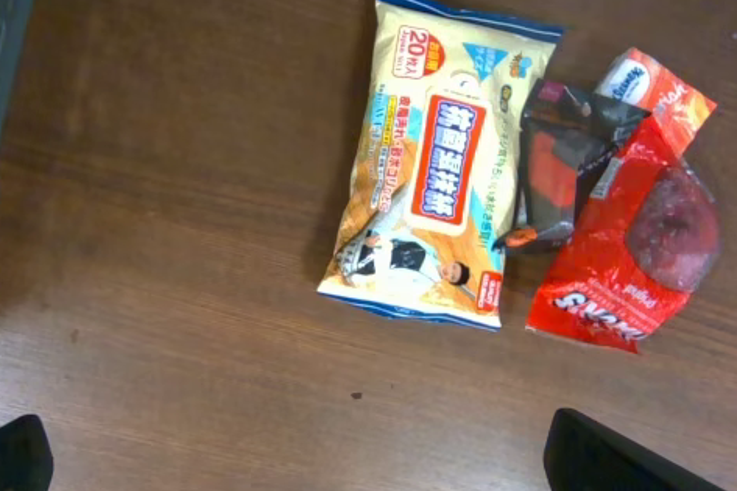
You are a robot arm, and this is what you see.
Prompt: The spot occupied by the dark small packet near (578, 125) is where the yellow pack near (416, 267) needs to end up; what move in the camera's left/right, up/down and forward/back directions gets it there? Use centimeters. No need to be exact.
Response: 12 to the right / 10 up / 1 forward

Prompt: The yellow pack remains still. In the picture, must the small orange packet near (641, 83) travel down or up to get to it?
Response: down

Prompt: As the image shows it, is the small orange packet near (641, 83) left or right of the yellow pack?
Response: right

